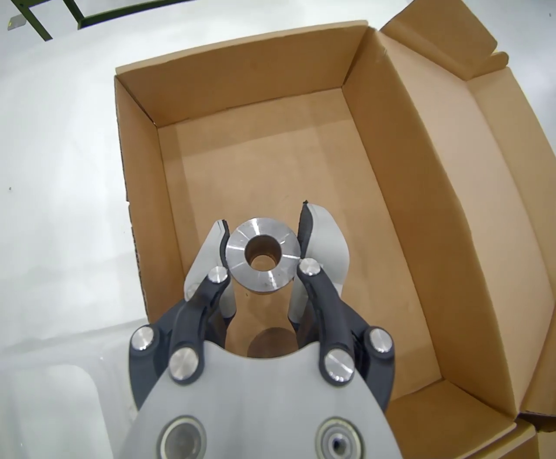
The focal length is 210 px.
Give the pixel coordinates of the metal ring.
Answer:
(263,278)

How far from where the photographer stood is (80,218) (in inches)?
7.70

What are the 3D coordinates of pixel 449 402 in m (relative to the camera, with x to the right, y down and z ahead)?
(0.143, 0.144, 0.148)

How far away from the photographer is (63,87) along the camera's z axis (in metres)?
0.223

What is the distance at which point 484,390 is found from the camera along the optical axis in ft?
0.438

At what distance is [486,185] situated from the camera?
0.163 meters

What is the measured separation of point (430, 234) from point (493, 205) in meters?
0.061

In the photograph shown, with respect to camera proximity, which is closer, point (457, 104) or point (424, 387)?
point (424, 387)

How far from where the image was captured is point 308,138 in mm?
211

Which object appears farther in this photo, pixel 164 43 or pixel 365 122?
pixel 164 43

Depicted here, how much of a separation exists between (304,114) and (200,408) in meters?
0.235

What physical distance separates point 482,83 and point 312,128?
0.833ft

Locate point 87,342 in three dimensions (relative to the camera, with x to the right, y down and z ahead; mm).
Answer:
(-161, 107, 173)

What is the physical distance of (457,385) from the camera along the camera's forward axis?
0.157m

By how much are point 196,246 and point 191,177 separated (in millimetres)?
67

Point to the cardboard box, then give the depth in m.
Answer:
[281,152], 0.207 m

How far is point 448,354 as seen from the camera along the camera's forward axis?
16.4cm

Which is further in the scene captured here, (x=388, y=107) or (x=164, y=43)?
(x=164, y=43)

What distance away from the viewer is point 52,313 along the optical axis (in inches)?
6.98
